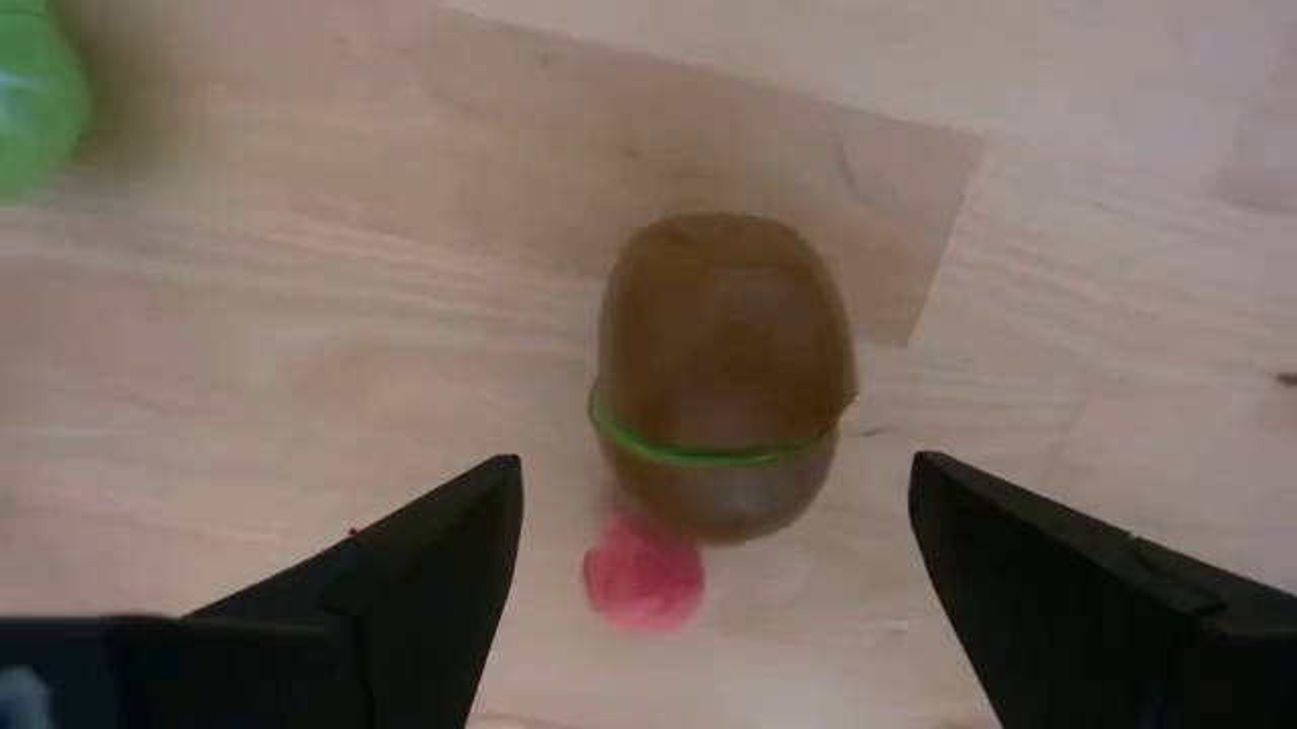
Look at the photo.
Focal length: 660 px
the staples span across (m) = Staples not found.
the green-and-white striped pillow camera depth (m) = Not found.
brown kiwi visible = True.
